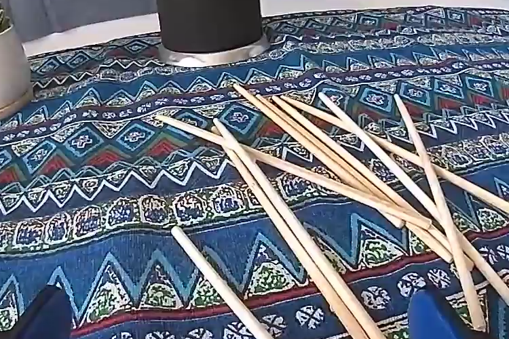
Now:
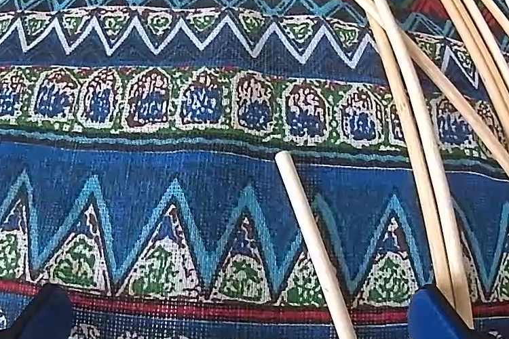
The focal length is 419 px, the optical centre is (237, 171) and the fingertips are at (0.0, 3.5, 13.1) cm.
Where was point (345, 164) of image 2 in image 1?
[220, 226]
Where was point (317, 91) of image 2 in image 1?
[194, 196]
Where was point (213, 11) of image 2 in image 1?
[123, 171]
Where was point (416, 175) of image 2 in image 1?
[271, 218]
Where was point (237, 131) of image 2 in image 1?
[145, 224]
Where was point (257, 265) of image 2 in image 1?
[169, 288]
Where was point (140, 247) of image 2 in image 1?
[91, 294]
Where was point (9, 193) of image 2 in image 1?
[1, 288]
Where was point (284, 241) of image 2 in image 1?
[186, 274]
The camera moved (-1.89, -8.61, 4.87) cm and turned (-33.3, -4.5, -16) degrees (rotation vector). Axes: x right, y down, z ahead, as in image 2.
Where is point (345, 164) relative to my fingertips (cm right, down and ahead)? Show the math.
Same point in image 1: (220, 226)
Lens distortion: small
Corrected for the turn = (220, 226) rotated by (33.3, 4.5, 16) degrees = (275, -31)
Parallax in y = -31 − 164 = -195 px
Pixels from centre = -31 − 171 = -202 px
Depth = (focal length × move down − pixels from centre × move ahead) ÷ parallax = (419 × (-8.61) − (-202) × 4.87) ÷ (-195) = (-3607.59 − (-983.74)) ÷ (-195) = -2623.85 ÷ (-195) = 13.5 cm
Right of the camera = (x − centre x) × depth ÷ focal length = (345 − 237) × 13.5 ÷ 419 = 3.5 cm
Down from the camera = (y − centre y) × depth ÷ focal length = (164 − 171) × 13.5 ÷ 419 = -0.2 cm
Offset = (right, down, depth) − fingertips = (3.5, -0.2, 13.5) − (0.0, 3.5, 13.1) = (3.5, -3.7, 0.4) cm
Between the fingers? no
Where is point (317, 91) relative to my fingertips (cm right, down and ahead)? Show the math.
Same point in image 1: (194, 196)
Lens distortion: small
Corrected for the turn = (194, 196) rotated by (33.3, 4.5, 16) degrees = (256, -77)
Parallax in y = -77 − 91 = -168 px
Pixels from centre = -77 − 171 = -248 px
Depth = (focal length × move down − pixels from centre × move ahead) ÷ parallax = (419 × (-8.61) − (-248) × 4.87) ÷ (-168) = (-3607.59 − (-1207.76)) ÷ (-168) = -2399.83 ÷ (-168) = 14.3 cm
Right of the camera = (x − centre x) × depth ÷ focal length = (317 − 237) × 14.3 ÷ 419 = 2.7 cm
Down from the camera = (y − centre y) × depth ÷ focal length = (91 − 171) × 14.3 ÷ 419 = -2.7 cm
Offset = (right, down, depth) − fingertips = (2.7, -2.7, 14.3) − (0.0, 3.5, 13.1) = (2.7, -6.2, 1.2) cm
Between the fingers? no
